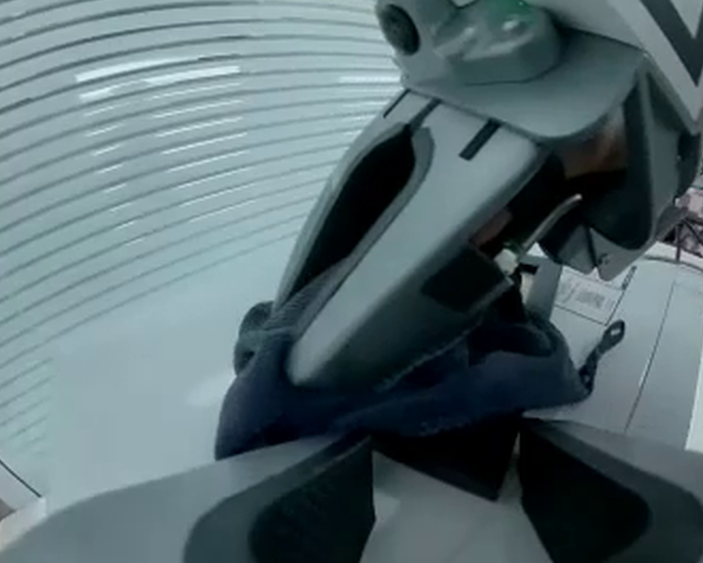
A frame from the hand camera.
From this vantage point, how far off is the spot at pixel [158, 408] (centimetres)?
~15.6 cm.
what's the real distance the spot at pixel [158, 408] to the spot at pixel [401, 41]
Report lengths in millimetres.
~197 mm.
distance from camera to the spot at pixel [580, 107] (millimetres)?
~55 mm.
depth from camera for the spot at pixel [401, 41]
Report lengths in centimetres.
~9.9 cm.
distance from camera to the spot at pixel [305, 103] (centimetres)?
~44.2 cm.
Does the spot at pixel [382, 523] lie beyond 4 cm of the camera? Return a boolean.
True
